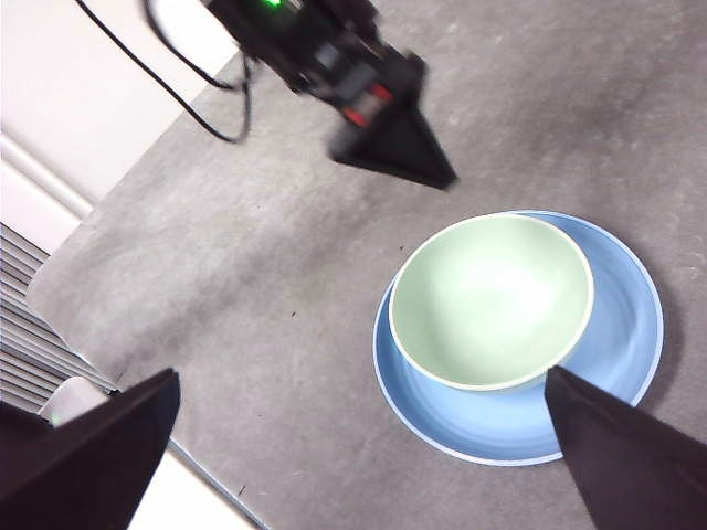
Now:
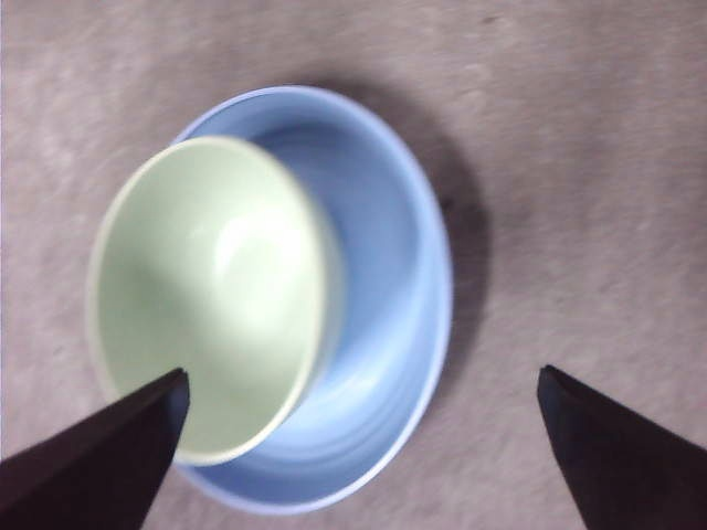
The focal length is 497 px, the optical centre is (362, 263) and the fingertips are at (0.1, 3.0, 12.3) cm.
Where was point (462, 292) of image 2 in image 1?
[656, 377]
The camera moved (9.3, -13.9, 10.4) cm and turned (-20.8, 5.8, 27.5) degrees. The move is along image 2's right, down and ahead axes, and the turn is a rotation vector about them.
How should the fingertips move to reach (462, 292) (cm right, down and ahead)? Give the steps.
Match in image 1: (656, 377)
Lens distortion: small
With the camera's turn undone = (656, 377) rotated by (20.8, -5.8, -27.5) degrees = (577, 66)
Shift in y = 66 − 292 = -226 px
Pixels from centre = 66 − 263 = -197 px
Depth = (focal length × move down − pixels from centre × move ahead) ÷ shift = (497 × (-13.9) − (-197) × 10.4) ÷ (-226) = (-6908.3 − (-2048.8)) ÷ (-226) = -4859.5 ÷ (-226) = 21.5 cm
Right of the camera = (x − centre x) × depth ÷ focal length = (462 − 362) × 21.5 ÷ 497 = 4.3 cm
Down from the camera = (y − centre y) × depth ÷ focal length = (292 − 263) × 21.5 ÷ 497 = 1.3 cm
Offset = (right, down, depth) − fingertips = (4.3, 1.3, 21.5) − (0.1, 3.0, 12.3) = (4.2, -1.7, 9.2) cm
Between the fingers? no
